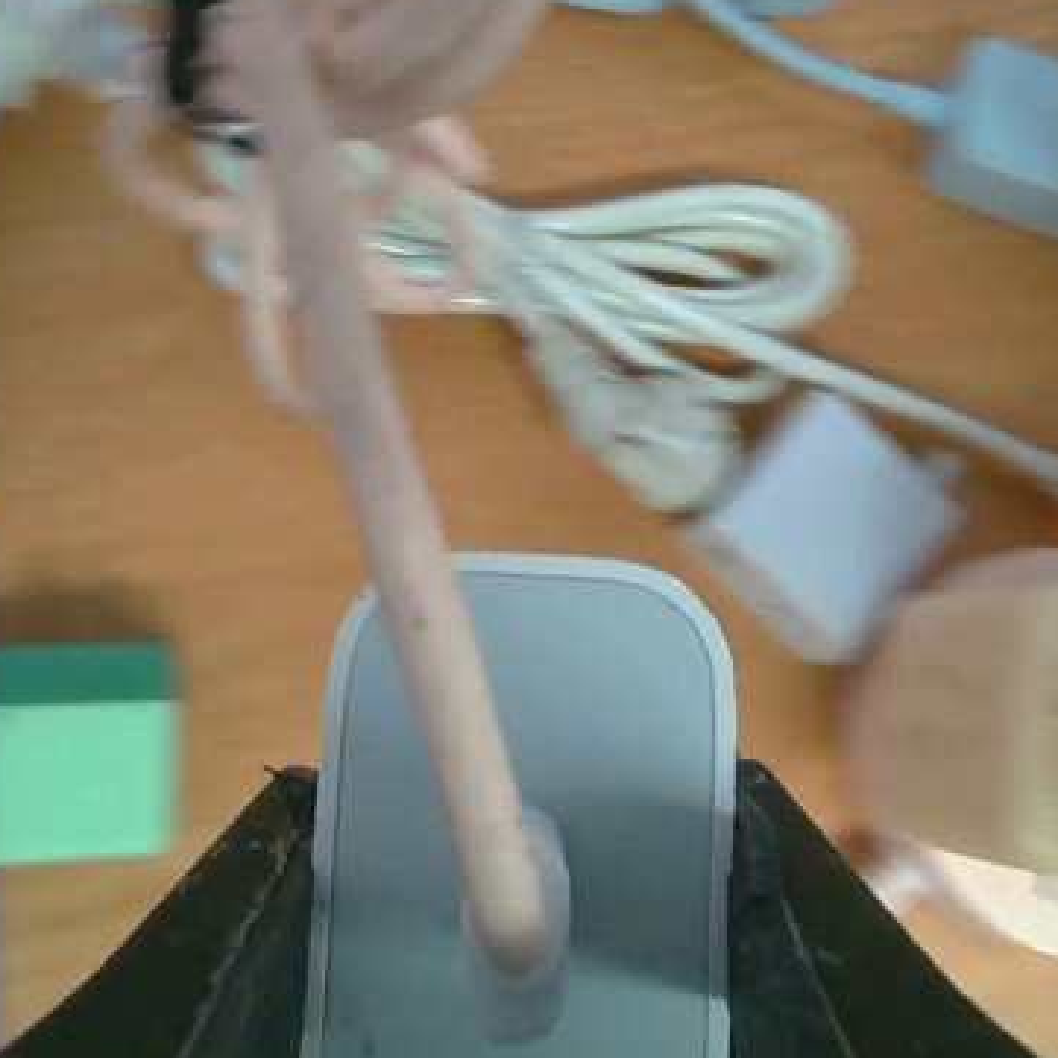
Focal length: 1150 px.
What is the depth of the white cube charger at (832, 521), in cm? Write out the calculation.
Actual size: about 5.6 cm
Edge pixels: (756, 611), (896, 446)
Apparent size = sqrt((896 - 756)^2 + (611 - 446)^2) = 216 px
Distance = focal length * actual size / apparent size = 1150 * 5.6 / 216 = 29.8 cm
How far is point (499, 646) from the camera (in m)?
0.077
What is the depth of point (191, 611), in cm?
27.7
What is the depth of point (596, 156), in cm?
33.1
